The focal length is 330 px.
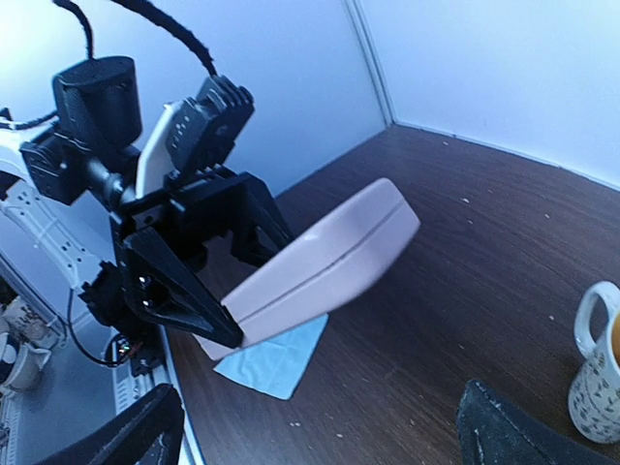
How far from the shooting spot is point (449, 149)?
0.637 meters

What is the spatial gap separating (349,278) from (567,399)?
0.963 feet

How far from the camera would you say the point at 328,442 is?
0.292 m

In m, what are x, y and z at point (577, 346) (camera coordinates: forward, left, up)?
(0.238, -0.260, -0.114)

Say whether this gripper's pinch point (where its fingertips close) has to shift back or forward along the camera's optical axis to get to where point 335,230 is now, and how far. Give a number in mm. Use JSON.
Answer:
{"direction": "forward", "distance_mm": 27}

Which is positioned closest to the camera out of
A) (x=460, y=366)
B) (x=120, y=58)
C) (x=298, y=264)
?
(x=298, y=264)

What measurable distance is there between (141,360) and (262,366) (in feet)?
0.745

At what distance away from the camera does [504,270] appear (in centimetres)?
37.3

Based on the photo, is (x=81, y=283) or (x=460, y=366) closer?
(x=460, y=366)

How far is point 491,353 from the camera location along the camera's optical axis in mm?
301

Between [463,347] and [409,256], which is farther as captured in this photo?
[409,256]

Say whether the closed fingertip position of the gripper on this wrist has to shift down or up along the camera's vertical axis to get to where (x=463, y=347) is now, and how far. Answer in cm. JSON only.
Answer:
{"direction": "down", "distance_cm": 7.4}

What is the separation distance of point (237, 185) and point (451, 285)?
0.986ft

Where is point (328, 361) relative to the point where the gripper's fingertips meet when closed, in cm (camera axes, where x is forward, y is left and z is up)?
(27.9, -1.5, -10.2)

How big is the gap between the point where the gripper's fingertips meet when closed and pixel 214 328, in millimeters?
92

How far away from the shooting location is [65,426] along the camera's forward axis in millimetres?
390

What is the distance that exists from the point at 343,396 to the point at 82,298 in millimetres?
402

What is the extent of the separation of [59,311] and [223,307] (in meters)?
0.725

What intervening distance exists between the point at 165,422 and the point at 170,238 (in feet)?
0.460

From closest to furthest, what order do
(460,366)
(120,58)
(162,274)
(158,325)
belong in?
1. (162,274)
2. (120,58)
3. (460,366)
4. (158,325)

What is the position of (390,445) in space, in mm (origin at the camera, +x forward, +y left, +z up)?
(268, -74, -209)

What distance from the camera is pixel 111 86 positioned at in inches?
6.65

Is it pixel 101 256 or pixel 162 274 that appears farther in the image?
pixel 101 256

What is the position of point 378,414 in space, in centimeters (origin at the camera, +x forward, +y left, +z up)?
(30.0, -6.6, -19.0)

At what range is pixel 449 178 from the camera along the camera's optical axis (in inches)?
22.10

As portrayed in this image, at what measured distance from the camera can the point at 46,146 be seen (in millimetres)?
211

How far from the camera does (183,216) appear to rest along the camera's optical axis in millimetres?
191
